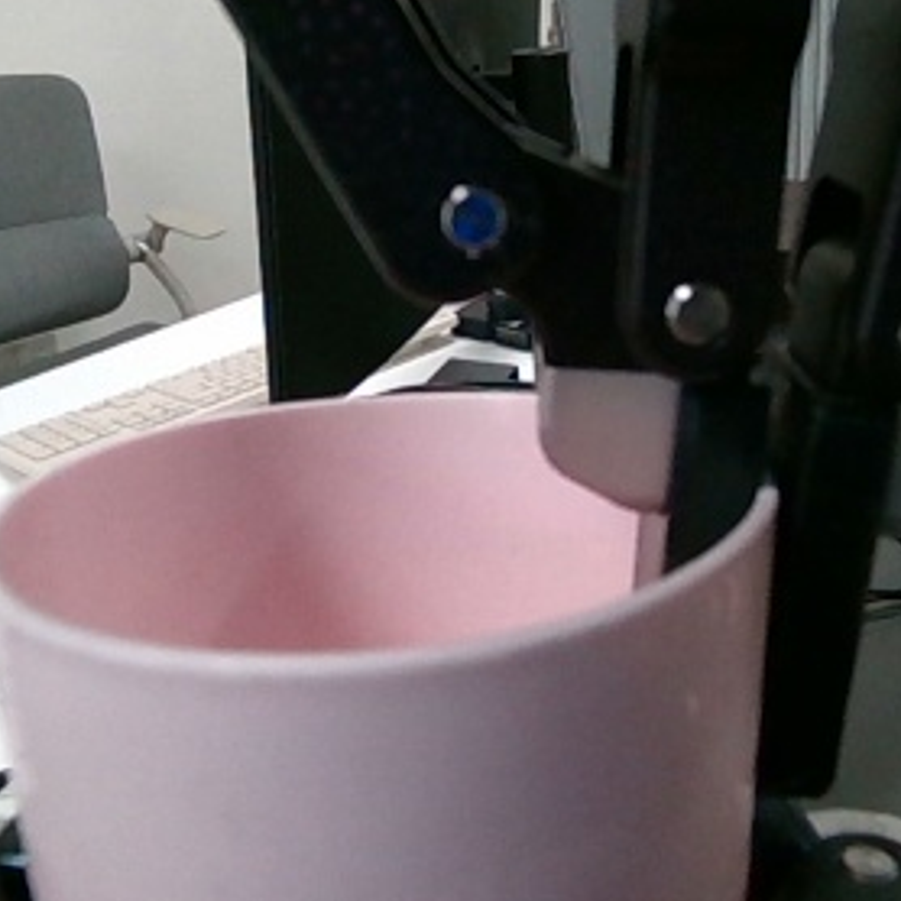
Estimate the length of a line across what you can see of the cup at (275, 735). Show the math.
True size ≈ 5.7 cm
Endpoints: (4, 735), (756, 735)
Size in pixels = 756 − 4 = 752 px
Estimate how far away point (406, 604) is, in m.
0.14
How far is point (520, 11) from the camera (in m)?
1.05
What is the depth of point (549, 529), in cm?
13.3
